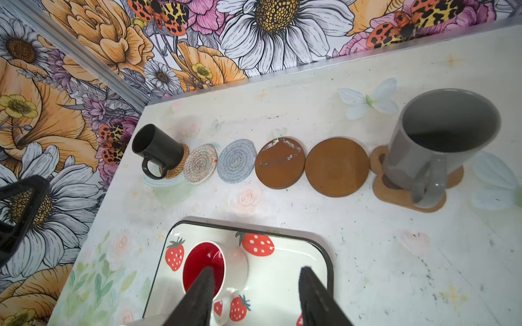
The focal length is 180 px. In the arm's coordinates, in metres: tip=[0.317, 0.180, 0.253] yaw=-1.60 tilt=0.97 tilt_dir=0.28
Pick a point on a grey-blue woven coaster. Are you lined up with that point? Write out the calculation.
Grey-blue woven coaster: pixel (236, 160)
Going straight down, the gripper lands at: (313, 268)
Offset right in the picture ≈ -0.149 m
Offset up in the picture ≈ 0.218 m
Picture right, in the arm's axes = (cos(yaw), sin(yaw)) = (cos(-1.60), sin(-1.60)) = (-0.029, -1.000)
Picture up, in the arm's axes = (-sin(yaw), cos(yaw)) = (1.000, -0.029)
Move = offset right × picture right + offset up × picture up = -0.149 × (-0.029, -1.000) + 0.218 × (1.000, -0.029) = (0.222, 0.143) m
Target = tip + move = (0.317, 0.180) + (0.222, 0.143) = (0.539, 0.323) m
Distance to move = √(0.222² + 0.143²) = 0.264 m
Lined up (within 0.02 m)? 0.264 ≥ 0.02, so no
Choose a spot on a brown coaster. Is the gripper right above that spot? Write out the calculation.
Brown coaster: pixel (338, 163)
Going straight down, the gripper lands at: (313, 268)
Offset right in the picture ≈ 0.066 m
Offset up in the picture ≈ 0.161 m
Picture right, in the arm's axes = (cos(yaw), sin(yaw)) = (cos(-1.60), sin(-1.60)) = (-0.029, -1.000)
Picture up, in the arm's axes = (-sin(yaw), cos(yaw)) = (1.000, -0.029)
Move = offset right × picture right + offset up × picture up = 0.066 × (-0.029, -1.000) + 0.161 × (1.000, -0.029) = (0.159, -0.071) m
Target = tip + move = (0.317, 0.180) + (0.159, -0.071) = (0.476, 0.109) m
Distance to move = √(0.159² + (-0.071)²) = 0.174 m
Lined up (within 0.02 m)? 0.174 ≥ 0.02, so no
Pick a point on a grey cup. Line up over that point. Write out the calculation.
Grey cup: pixel (448, 124)
Going straight down, the gripper lands at: (313, 268)
Offset right in the picture ≈ 0.196 m
Offset up in the picture ≈ 0.156 m
Picture right, in the arm's axes = (cos(yaw), sin(yaw)) = (cos(-1.60), sin(-1.60)) = (-0.029, -1.000)
Picture up, in the arm's axes = (-sin(yaw), cos(yaw)) = (1.000, -0.029)
Move = offset right × picture right + offset up × picture up = 0.196 × (-0.029, -1.000) + 0.156 × (1.000, -0.029) = (0.150, -0.201) m
Target = tip + move = (0.317, 0.180) + (0.150, -0.201) = (0.467, -0.021) m
Distance to move = √(0.150² + (-0.201)²) = 0.251 m
Lined up before moving (within 0.02 m)? 0.251 ≥ 0.02, so no
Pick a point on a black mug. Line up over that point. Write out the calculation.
Black mug: pixel (155, 146)
Going straight down, the gripper lands at: (313, 268)
Offset right in the picture ≈ -0.330 m
Offset up in the picture ≈ 0.250 m
Picture right, in the arm's axes = (cos(yaw), sin(yaw)) = (cos(-1.60), sin(-1.60)) = (-0.029, -1.000)
Picture up, in the arm's axes = (-sin(yaw), cos(yaw)) = (1.000, -0.029)
Move = offset right × picture right + offset up × picture up = -0.330 × (-0.029, -1.000) + 0.250 × (1.000, -0.029) = (0.260, 0.323) m
Target = tip + move = (0.317, 0.180) + (0.260, 0.323) = (0.577, 0.503) m
Distance to move = √(0.260² + 0.323²) = 0.415 m
Lined up before moving (within 0.02 m)? 0.415 ≥ 0.02, so no
